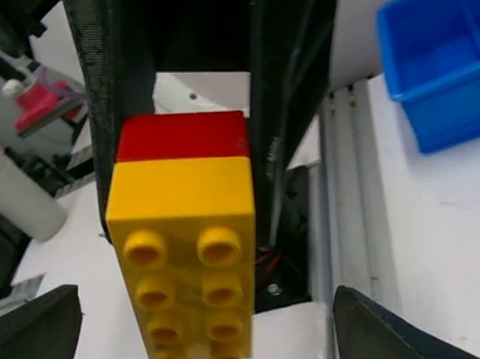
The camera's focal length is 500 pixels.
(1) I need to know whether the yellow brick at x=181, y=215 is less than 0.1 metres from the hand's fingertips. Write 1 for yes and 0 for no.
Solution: 1
